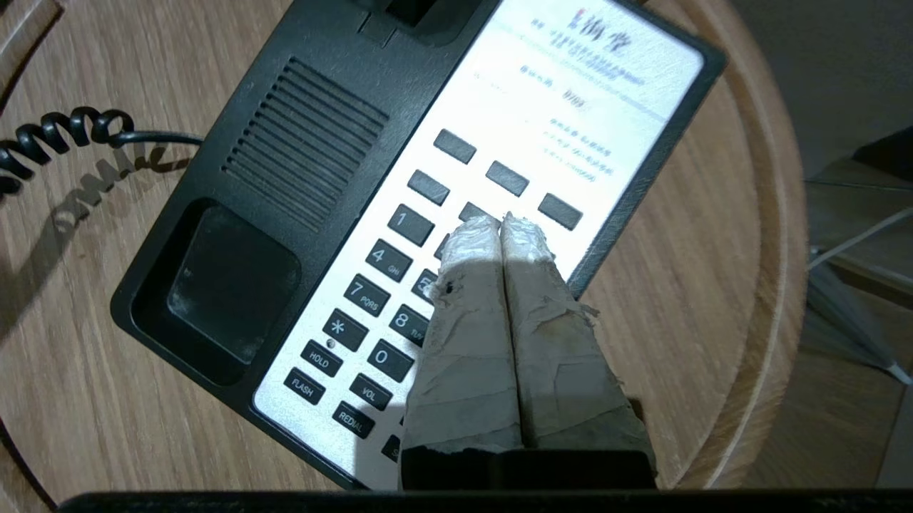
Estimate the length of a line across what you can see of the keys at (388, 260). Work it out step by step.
Real size ≈ 1.5 cm
Opposite edges: (372, 249), (406, 272)
Apparent size = √((406 - 372)² + (272 - 249)²) = 41 px
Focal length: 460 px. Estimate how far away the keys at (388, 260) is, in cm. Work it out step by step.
Depth = focal length · real size / apparent size = 460 · 1.5 / 41 = 16.8 cm
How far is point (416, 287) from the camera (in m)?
0.164
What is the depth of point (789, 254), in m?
0.200
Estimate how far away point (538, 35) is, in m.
0.160
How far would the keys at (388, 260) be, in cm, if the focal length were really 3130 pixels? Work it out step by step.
Depth = focal length · real size / apparent size = 3130 · 1.5 / 41 = 114.5 cm
